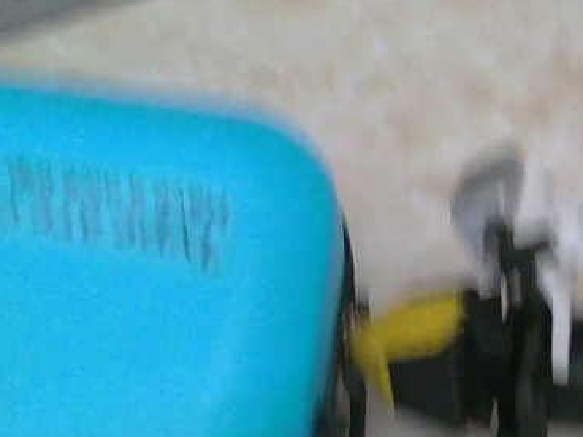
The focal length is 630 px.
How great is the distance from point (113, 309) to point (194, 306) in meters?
0.026

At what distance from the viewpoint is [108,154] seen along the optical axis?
0.734 feet

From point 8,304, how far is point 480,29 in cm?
40.6

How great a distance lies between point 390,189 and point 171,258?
0.265 m

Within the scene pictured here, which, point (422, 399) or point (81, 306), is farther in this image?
point (422, 399)

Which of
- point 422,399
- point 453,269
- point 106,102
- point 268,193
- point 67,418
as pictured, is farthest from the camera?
point 453,269

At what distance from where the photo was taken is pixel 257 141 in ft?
0.732

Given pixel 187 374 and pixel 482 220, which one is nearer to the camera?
pixel 187 374

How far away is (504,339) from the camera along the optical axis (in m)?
0.253

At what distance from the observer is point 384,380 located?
0.281 metres

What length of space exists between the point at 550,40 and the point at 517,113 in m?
0.069

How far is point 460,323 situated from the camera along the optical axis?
0.891 feet

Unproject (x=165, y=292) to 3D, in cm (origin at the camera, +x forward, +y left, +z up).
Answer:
(20.3, 4.0, -2.4)

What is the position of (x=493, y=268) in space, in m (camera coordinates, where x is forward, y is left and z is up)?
(0.230, -0.076, -0.019)

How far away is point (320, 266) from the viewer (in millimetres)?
209

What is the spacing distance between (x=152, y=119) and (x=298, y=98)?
266 mm

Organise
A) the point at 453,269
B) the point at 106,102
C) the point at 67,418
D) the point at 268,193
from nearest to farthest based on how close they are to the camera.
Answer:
the point at 67,418
the point at 268,193
the point at 106,102
the point at 453,269

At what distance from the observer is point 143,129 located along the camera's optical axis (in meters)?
0.228

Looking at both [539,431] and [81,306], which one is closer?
[81,306]

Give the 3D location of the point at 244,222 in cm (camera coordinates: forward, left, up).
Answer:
(20.9, 1.5, -0.2)

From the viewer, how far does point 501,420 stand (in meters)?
0.251

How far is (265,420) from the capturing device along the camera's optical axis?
0.612 feet

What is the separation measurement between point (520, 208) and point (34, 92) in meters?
0.184
